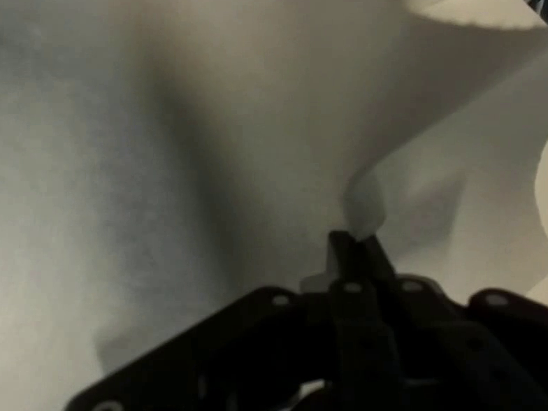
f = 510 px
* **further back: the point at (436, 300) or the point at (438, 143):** The point at (438, 143)
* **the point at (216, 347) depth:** 4.0 in
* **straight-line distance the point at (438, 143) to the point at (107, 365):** 5.4 in
